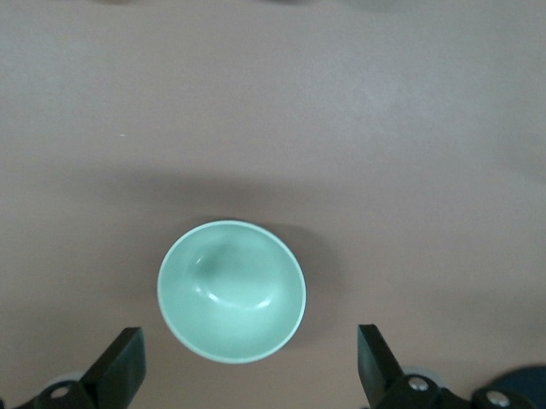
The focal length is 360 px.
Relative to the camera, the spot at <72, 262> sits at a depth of 39.1 centimetres.
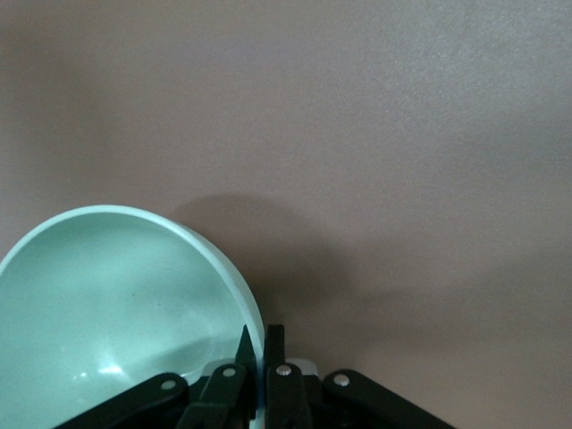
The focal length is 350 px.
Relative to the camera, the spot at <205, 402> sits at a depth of 9.5 centimetres.
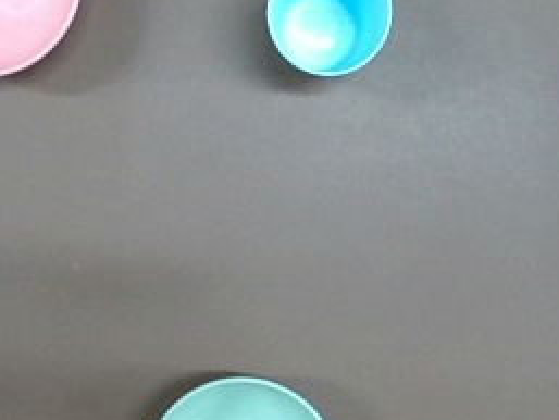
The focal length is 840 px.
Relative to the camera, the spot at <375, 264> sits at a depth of 62.8 centimetres.
